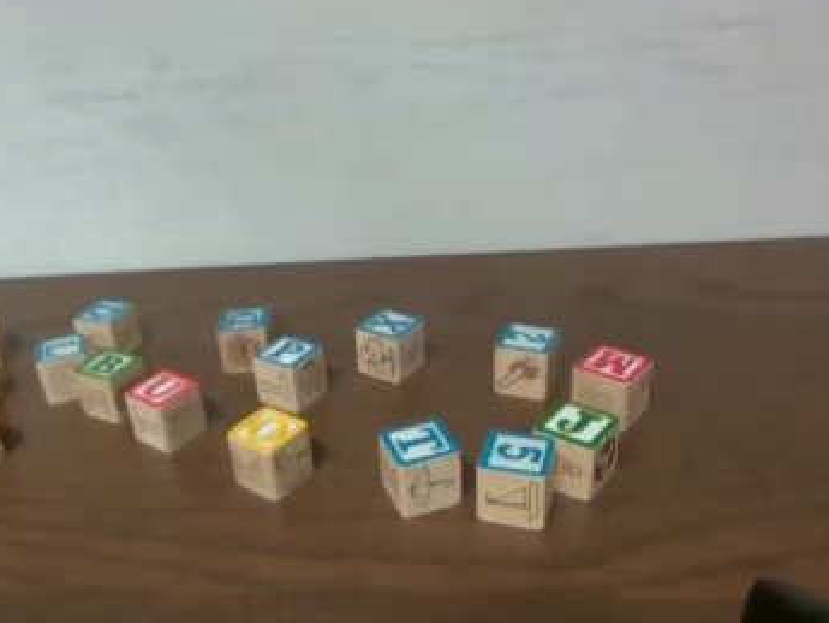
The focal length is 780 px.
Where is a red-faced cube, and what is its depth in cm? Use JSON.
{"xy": [167, 407], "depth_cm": 41.2}
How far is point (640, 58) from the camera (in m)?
0.530
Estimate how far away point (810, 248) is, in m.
0.548
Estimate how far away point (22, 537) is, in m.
0.375
